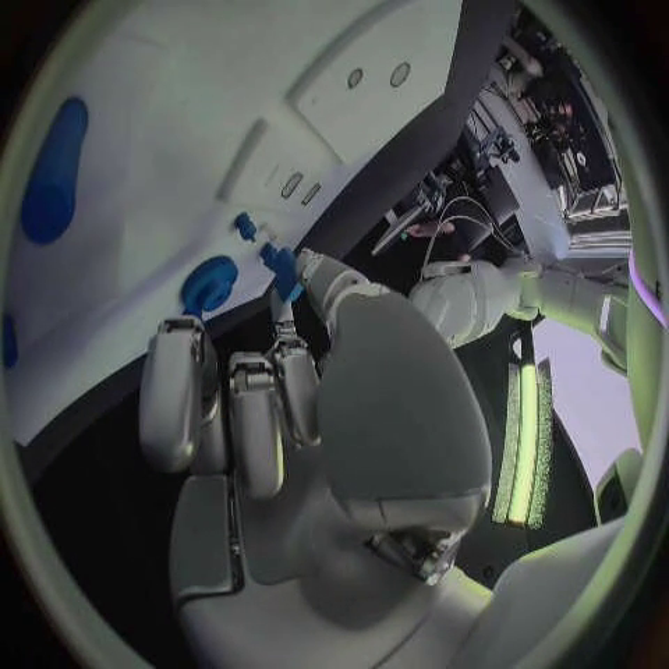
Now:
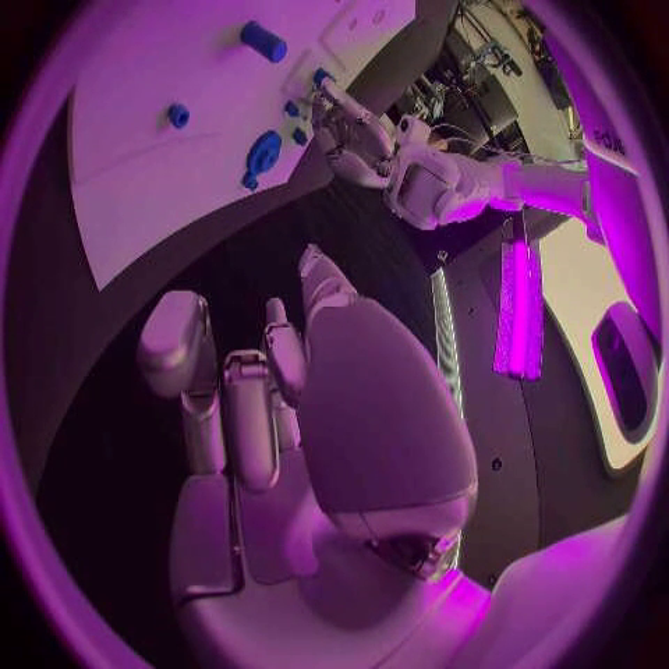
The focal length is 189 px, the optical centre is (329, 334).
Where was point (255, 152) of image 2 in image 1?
[189, 292]
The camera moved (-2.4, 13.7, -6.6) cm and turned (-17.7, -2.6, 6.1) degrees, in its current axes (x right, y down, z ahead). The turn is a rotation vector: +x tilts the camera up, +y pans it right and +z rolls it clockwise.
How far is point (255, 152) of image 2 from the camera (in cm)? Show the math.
Match in image 1: (189, 292)
Lens distortion: too large to triangulate
Depth by eye ≈ 19.7 cm
